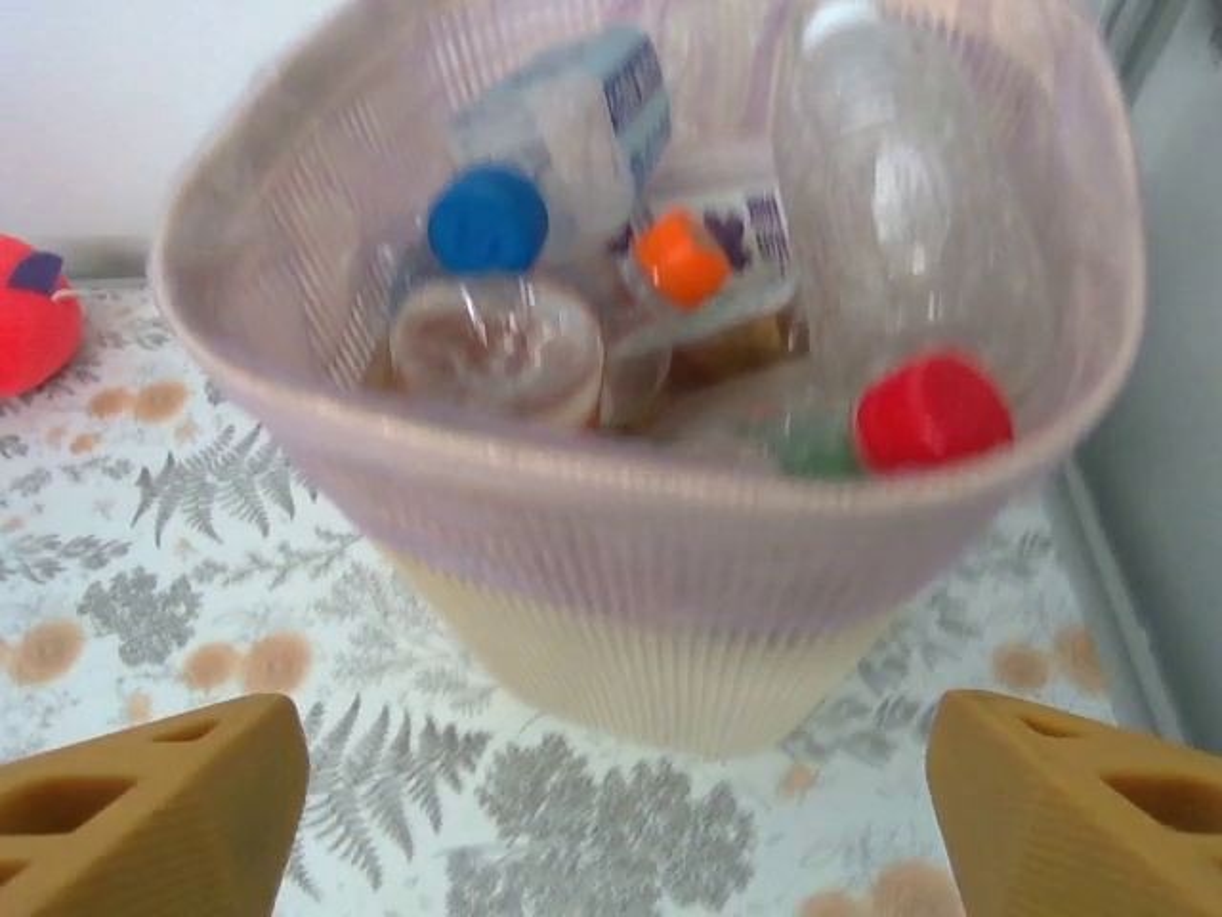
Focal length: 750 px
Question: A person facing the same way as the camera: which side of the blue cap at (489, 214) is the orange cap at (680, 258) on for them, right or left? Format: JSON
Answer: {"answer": "right"}

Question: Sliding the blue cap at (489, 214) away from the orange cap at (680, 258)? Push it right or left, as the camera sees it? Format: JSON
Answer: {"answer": "left"}

